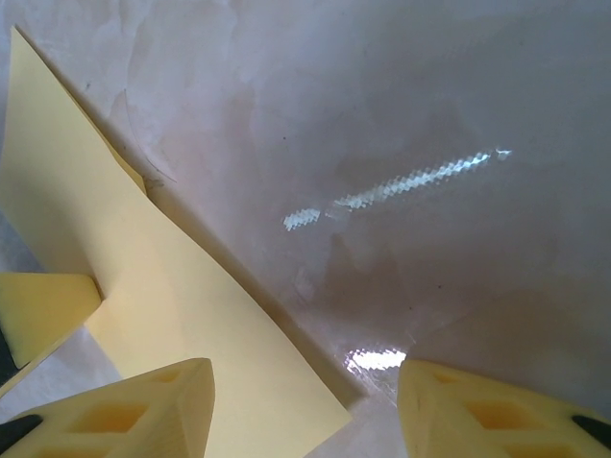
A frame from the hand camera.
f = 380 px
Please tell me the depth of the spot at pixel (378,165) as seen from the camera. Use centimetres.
The depth is 8.4 centimetres.

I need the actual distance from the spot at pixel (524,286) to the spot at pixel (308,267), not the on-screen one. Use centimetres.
Roughly 5.0 centimetres in a straight line.

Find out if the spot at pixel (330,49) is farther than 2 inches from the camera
yes

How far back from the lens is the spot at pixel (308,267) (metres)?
I'd estimate 0.100 metres.

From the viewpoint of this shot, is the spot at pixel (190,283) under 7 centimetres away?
no

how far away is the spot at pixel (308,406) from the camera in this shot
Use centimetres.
It's roughly 11.1 centimetres from the lens.

